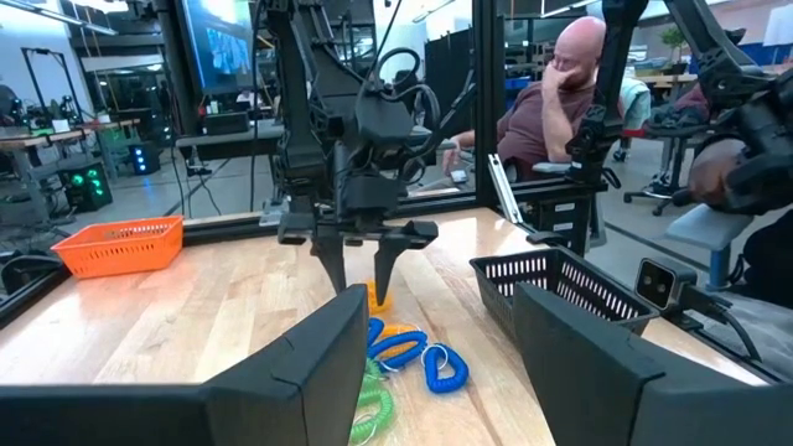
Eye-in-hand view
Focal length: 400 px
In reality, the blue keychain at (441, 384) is 3.6 centimetres wide.
